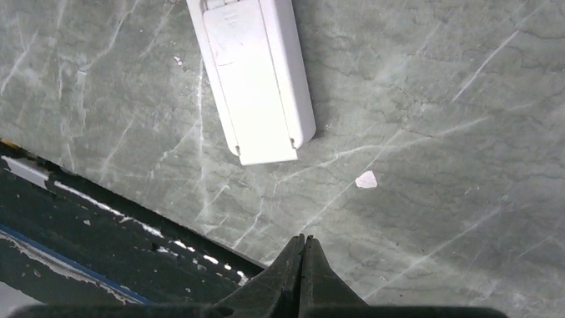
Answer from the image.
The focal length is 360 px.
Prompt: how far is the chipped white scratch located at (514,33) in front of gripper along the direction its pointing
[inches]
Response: 1.8 inches

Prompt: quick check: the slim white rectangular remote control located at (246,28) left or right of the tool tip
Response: Left

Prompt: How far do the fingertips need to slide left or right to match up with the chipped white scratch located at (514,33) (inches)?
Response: Right 3.0 inches

